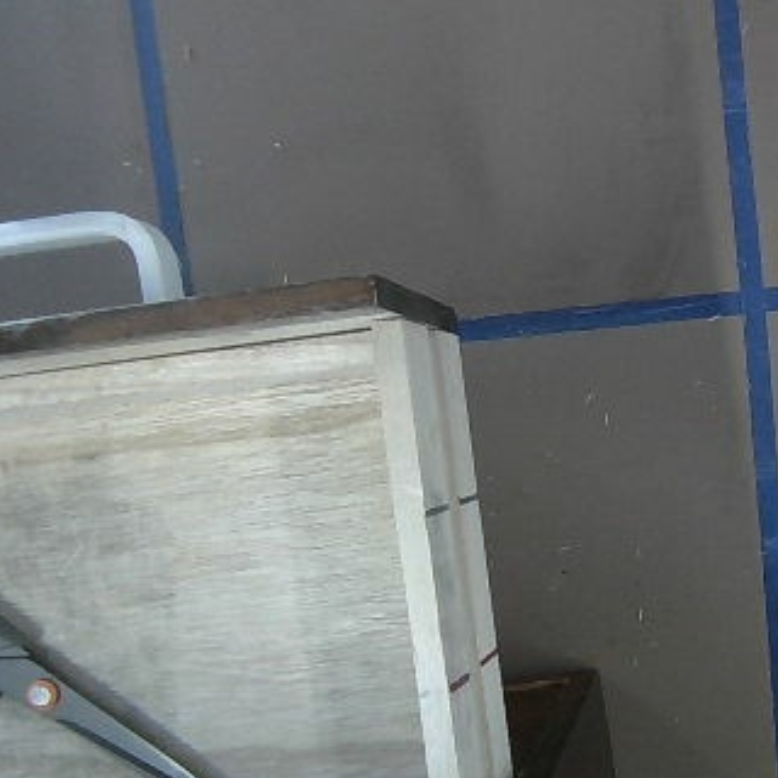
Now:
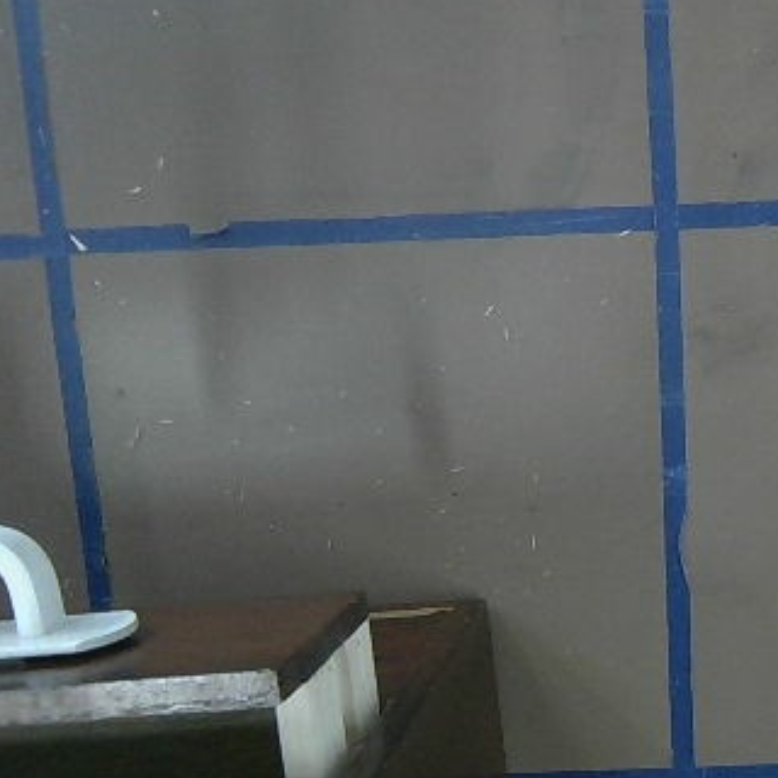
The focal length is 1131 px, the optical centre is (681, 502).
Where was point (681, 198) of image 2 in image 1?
[767, 282]
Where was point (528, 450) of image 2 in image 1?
[632, 527]
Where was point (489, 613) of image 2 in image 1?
[602, 685]
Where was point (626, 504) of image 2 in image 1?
[727, 574]
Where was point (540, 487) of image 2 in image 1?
[645, 561]
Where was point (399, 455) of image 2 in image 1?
[512, 537]
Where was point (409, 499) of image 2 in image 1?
[522, 578]
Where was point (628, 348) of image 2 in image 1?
[723, 426]
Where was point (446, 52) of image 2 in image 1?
[542, 162]
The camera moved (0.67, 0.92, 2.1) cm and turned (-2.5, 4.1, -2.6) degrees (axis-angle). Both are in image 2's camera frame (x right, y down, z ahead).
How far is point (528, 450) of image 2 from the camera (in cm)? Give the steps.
Match in image 1: (632, 527)
Lens distortion: small
Without the rotation = (632, 527) rotated by (2.5, -4.1, 2.6) degrees = (551, 474)
Shift in y = 474 − 450 = 24 px
Pixels from centre = 474 − 502 = -28 px
Depth = (focal length × move down − pixels from centre × move ahead) / shift = (1131 × 0.92 − (-28) × 2.1) / 24 = (1040.52 − (-58.8)) / 24 = 1099.32 / 24 = 45.8 cm
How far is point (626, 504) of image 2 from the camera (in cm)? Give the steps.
Match in image 1: (727, 574)
Lens distortion: small
Without the rotation = (727, 574) rotated by (2.5, -4.1, 2.6) degrees = (644, 525)
Shift in y = 525 − 504 = 21 px
Pixels from centre = 525 − 502 = 23 px
Depth = (focal length × move down − pixels from centre × move ahead) / shift = (1131 × 0.92 − 23 × 2.1) / 21 = (1040.52 − 48.3) / 21 = 992.22 / 21 = 47.2 cm
